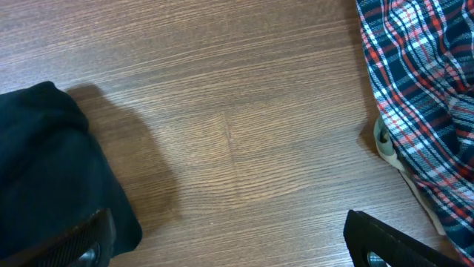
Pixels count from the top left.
How far above or below the gripper's pointing line is the plaid shirt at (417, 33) in the wrist camera image?
a: 0.063 m down
b: 0.063 m up
Answer: b
Robot, how far forward along the approach axis is the plaid shirt from your fingertips?
a: 0.423 m
b: 0.286 m
c: 0.131 m
d: 0.193 m
Answer: d
What lateral correction lines the TCP up with the plaid shirt?
a: 0.185 m to the left
b: 0.185 m to the right
Answer: b
